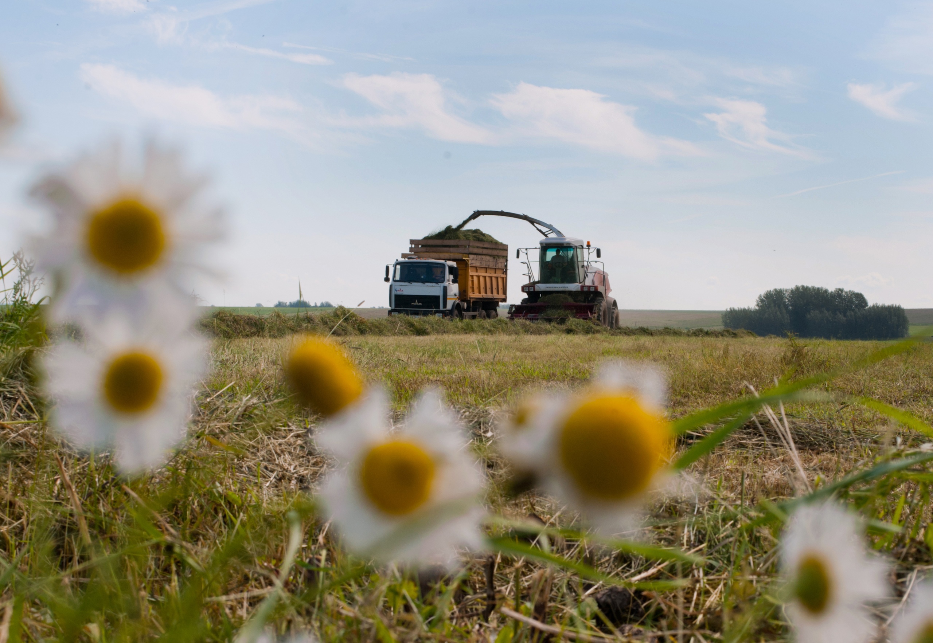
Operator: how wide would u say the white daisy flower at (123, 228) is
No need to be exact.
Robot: 37 millimetres
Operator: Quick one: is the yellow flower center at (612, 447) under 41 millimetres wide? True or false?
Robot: true
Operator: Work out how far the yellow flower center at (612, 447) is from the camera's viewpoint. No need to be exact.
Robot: 129 millimetres
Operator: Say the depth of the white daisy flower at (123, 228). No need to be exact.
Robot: 148 millimetres
